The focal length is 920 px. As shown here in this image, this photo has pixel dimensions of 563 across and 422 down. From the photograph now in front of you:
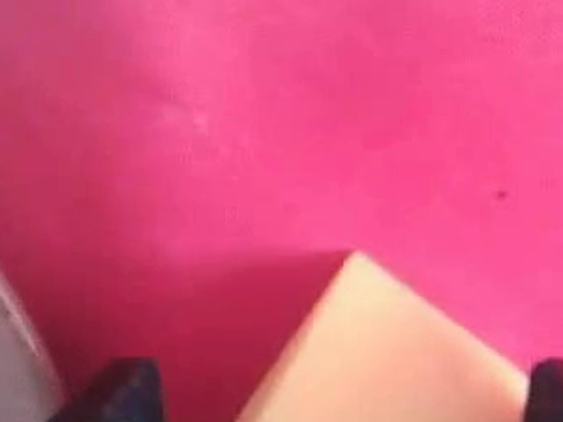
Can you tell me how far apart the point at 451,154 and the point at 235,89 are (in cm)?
3.0

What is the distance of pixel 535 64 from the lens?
117 mm

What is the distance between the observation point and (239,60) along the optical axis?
123 millimetres

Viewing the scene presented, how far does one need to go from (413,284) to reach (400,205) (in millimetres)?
11

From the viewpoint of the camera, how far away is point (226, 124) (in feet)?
0.413

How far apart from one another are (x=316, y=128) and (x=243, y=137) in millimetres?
10

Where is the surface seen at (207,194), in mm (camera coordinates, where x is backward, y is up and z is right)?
(-129, 2, -10)

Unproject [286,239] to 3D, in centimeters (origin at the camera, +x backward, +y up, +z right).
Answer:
(-12.9, -0.4, 0.1)

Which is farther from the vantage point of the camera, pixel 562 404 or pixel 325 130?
pixel 325 130

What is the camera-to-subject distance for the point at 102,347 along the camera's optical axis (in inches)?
5.39

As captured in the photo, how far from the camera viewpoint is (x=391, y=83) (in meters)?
0.121

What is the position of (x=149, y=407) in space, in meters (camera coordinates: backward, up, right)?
(-0.110, -0.023, -0.015)

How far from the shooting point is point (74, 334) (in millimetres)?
137

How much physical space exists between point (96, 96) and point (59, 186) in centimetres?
1.4

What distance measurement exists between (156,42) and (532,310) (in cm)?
6.3

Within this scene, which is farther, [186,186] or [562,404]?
[186,186]

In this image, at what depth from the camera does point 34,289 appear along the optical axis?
0.445ft

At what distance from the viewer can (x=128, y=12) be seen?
123 mm

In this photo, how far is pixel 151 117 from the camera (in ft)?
0.417

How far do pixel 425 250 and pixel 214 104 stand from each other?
0.035m

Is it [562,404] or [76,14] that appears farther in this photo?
[76,14]
